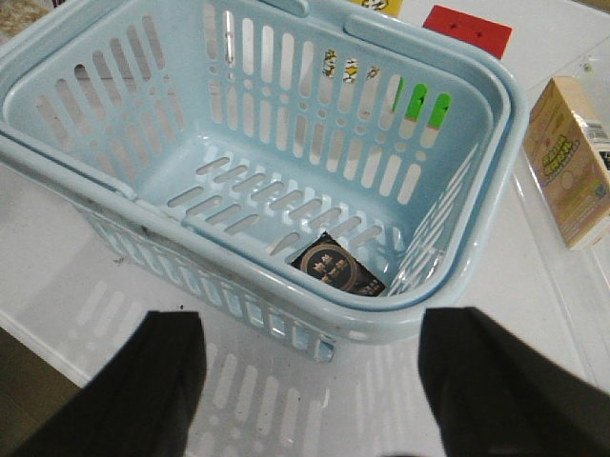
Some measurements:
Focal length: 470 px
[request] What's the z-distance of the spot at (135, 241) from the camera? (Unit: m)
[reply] 0.345 m
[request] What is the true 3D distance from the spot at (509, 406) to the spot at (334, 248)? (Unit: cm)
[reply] 32.8 cm
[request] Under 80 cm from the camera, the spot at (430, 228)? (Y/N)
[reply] Y
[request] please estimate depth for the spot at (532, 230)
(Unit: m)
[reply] 0.474 m
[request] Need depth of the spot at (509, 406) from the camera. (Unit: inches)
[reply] 3.2 in
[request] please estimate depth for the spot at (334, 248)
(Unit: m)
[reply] 0.410 m
